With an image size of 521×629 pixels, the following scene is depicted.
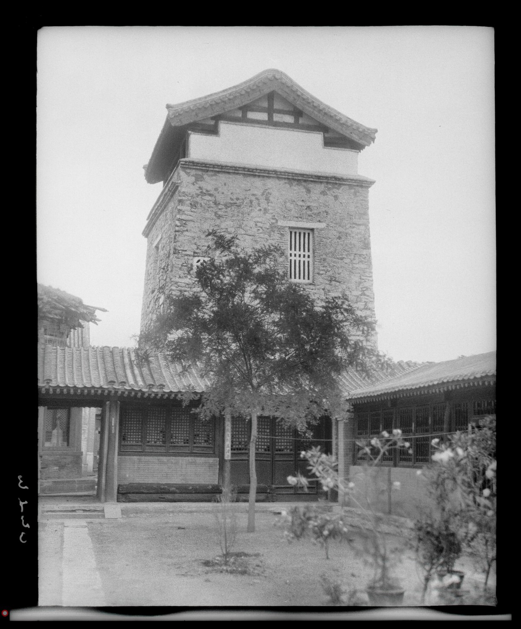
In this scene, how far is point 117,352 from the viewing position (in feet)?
39.9

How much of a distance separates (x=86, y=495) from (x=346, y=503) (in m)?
5.12

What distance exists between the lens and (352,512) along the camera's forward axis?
9695 mm

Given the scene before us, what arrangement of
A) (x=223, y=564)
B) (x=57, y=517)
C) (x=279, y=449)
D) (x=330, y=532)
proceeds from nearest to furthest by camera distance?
(x=330, y=532)
(x=223, y=564)
(x=57, y=517)
(x=279, y=449)

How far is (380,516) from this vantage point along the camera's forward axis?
16.0 ft

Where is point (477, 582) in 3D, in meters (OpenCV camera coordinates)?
(1.65, 2.04, 5.21)

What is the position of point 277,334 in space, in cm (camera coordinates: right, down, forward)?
(20, 23, 803)

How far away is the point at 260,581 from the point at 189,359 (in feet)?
9.71

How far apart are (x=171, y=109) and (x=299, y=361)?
3.19 metres

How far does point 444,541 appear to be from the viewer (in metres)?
4.69

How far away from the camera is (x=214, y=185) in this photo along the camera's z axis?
937 cm

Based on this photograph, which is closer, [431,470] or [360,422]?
[431,470]

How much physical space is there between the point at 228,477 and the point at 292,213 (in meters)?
4.94

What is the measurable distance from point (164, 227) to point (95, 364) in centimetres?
328

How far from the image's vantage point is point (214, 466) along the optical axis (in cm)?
1221

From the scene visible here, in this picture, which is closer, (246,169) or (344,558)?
(344,558)

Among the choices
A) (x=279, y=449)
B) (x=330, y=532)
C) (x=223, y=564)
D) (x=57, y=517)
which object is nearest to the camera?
(x=330, y=532)

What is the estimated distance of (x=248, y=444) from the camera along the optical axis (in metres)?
12.4

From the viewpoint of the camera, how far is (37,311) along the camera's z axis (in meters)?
5.25

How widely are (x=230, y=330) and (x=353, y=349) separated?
1.46 m

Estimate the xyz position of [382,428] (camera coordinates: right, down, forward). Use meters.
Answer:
(1.92, 1.79, 10.75)

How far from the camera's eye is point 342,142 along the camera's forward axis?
325 inches

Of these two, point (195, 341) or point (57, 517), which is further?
point (57, 517)
